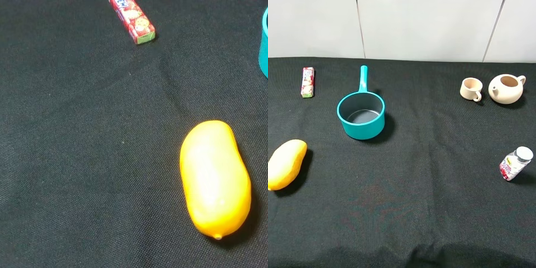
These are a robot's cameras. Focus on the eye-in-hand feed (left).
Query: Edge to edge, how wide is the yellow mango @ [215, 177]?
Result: Around 62 millimeters
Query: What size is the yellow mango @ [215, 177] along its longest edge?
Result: Around 118 millimeters
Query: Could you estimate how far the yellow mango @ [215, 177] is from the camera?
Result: Around 275 millimeters
